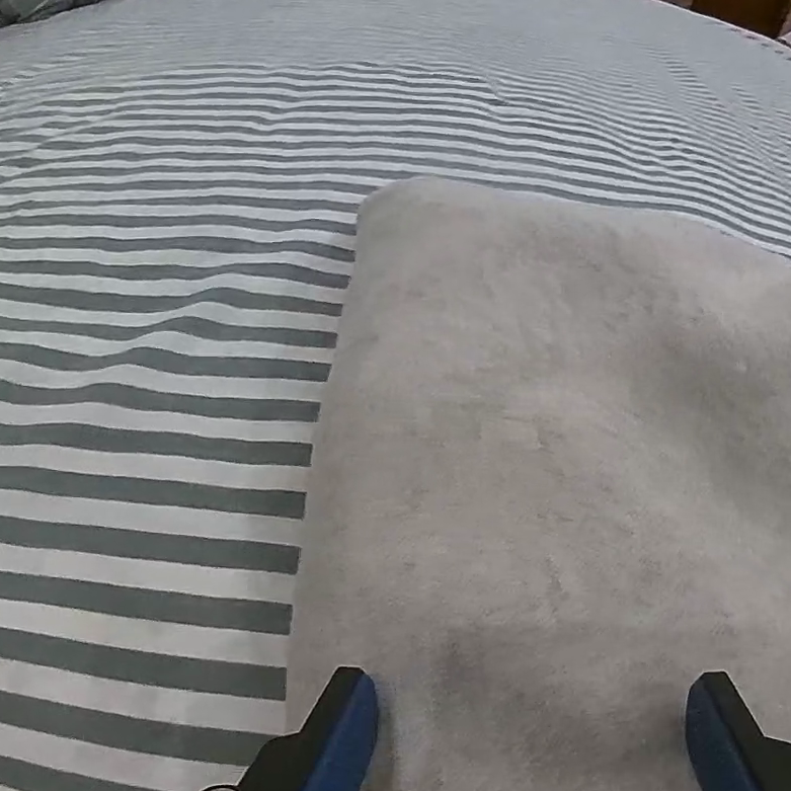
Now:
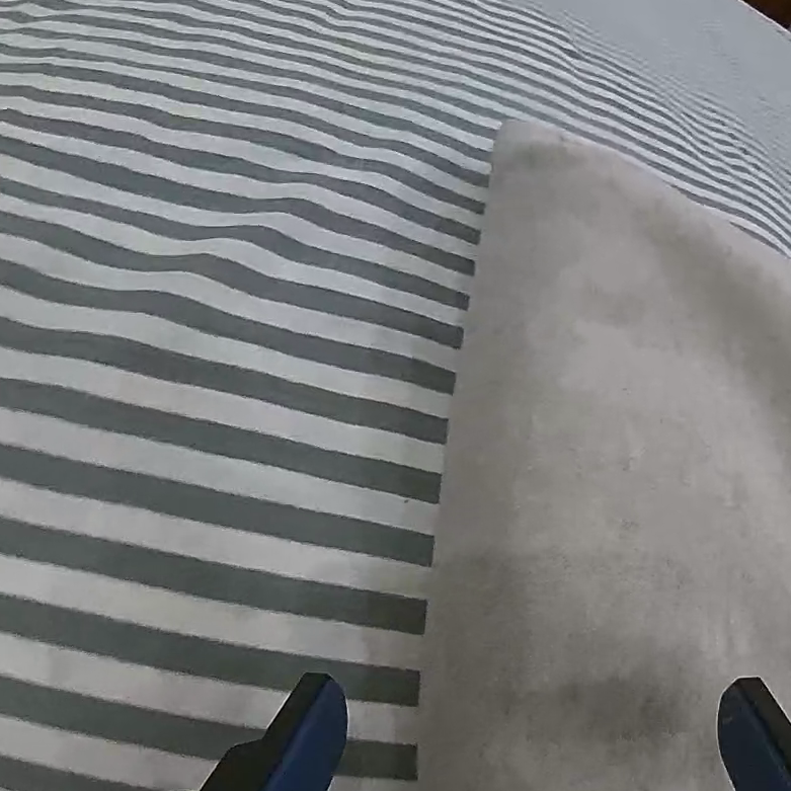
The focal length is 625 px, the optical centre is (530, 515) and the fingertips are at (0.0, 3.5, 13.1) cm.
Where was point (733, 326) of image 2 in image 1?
[600, 304]
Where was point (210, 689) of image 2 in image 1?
[129, 690]
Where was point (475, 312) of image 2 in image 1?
[340, 356]
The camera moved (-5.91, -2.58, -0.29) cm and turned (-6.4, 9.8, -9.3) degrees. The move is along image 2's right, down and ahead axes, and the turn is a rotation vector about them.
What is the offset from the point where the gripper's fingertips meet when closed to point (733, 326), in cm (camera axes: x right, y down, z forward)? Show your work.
Match in image 1: (600, 304)
Lens distortion: large, but it mostly cancels out here
With the camera's turn undone = (600, 304) rotated by (6.4, -9.8, 9.3) degrees = (534, 232)
Shift in x = 534 − 733 = -199 px
Pixels from centre = 534 − 530 = 4 px
Depth = (focal length × move right − pixels from centre × move ahead) ÷ shift = (625 × (-5.91) − 4 × (-0.29)) ÷ (-199) = (-3693.75 − (-1.16)) ÷ (-199) = -3692.59 ÷ (-199) = 18.6 cm
Right of the camera ≈ 6.5 cm
Down from the camera ≈ -6.0 cm
Offset = (right, down, depth) − fingertips = (6.5, -6.0, 18.6) − (0.0, 3.5, 13.1) = (6.5, -9.5, 5.5) cm
Would the fingertips close on that exact spot? no
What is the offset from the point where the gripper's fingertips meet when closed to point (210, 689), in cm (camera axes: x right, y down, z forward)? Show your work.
Match in image 1: (129, 690)
Lens distortion: too large to triangulate
Depth ≈ 12.2 cm
Right of the camera ≈ -7.1 cm
Down from the camera ≈ 3.9 cm
Offset = (right, down, depth) − fingertips = (-7.1, 3.9, 12.2) − (0.0, 3.5, 13.1) = (-7.1, 0.4, -0.9) cm
Would the fingertips close on that exact spot? no
